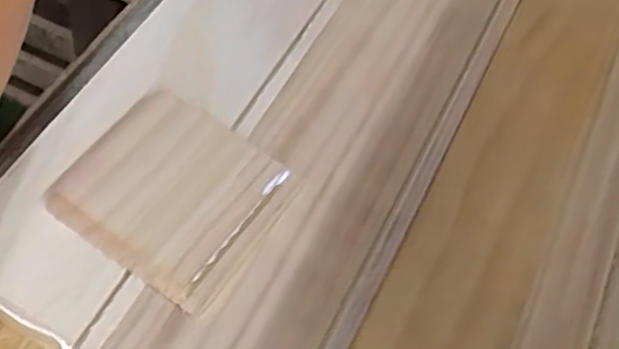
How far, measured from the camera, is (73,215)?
315 mm

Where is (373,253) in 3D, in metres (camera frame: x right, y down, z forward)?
(0.029, 0.039, 0.339)

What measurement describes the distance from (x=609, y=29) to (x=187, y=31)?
266 mm

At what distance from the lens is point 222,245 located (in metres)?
0.32

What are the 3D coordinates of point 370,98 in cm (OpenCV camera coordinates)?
(3.2, -4.3, 40.7)

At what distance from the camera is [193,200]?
330 mm

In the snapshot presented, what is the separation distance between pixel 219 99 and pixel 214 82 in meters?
0.01

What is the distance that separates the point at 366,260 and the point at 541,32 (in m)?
0.22

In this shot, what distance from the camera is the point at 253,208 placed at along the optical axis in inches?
13.24

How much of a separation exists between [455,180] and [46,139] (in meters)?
0.23

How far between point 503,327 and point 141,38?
0.25 m

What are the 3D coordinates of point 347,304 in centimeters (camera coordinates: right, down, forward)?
(1.5, 6.1, 32.2)

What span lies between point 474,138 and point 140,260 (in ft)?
0.70

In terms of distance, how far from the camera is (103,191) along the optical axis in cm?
32.1

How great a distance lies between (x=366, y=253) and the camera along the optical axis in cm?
33.9

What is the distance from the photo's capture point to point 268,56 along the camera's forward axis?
40.5 centimetres

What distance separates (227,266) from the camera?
0.32 m

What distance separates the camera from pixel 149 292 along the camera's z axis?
30.6 cm
